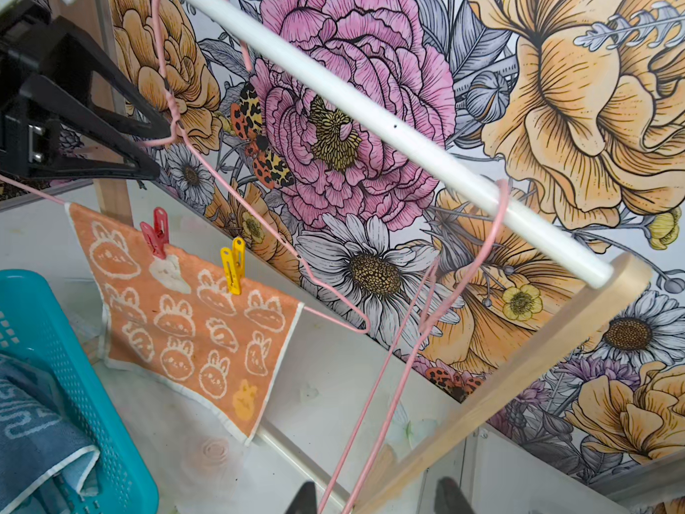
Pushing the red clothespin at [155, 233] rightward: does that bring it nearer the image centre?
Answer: yes
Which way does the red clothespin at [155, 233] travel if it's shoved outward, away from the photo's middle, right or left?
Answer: left
